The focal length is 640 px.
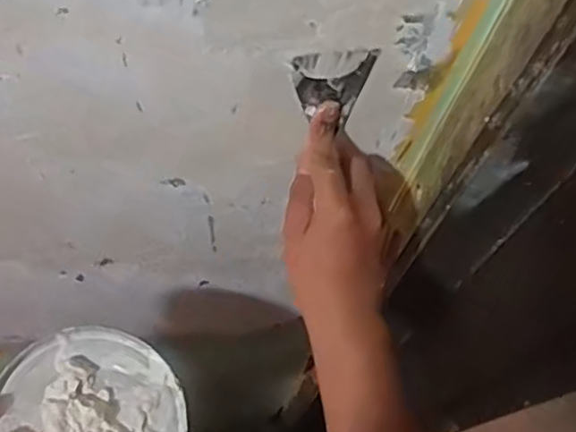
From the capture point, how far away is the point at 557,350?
53.0 centimetres

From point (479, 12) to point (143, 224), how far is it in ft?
1.158

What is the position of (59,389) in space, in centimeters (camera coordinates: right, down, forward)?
(-17.3, 13.2, 47.7)

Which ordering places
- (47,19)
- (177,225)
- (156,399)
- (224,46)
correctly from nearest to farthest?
1. (47,19)
2. (224,46)
3. (156,399)
4. (177,225)

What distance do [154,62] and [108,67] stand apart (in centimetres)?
2.9

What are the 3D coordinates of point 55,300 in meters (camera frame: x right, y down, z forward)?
(-0.264, 0.097, 0.714)

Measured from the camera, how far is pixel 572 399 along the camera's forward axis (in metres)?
0.507

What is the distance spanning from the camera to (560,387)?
1.755 ft

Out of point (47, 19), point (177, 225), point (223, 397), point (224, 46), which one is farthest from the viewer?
point (223, 397)

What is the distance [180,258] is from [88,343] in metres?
0.180

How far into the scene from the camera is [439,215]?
0.528m

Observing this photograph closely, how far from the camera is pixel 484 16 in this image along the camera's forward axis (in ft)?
1.283

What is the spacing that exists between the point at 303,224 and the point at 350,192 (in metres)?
0.041

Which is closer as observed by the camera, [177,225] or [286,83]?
[286,83]

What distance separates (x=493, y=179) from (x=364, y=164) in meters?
0.092

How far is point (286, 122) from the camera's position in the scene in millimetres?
462

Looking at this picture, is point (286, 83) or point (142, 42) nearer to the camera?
point (142, 42)

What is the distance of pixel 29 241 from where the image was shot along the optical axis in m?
0.596

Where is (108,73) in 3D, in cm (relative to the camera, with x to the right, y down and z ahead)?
(-11.3, -8.9, 39.6)

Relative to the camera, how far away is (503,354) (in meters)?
0.600

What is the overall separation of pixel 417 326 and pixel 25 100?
1.836 ft

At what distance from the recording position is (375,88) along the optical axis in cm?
44.7

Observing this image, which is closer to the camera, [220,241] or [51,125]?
[51,125]
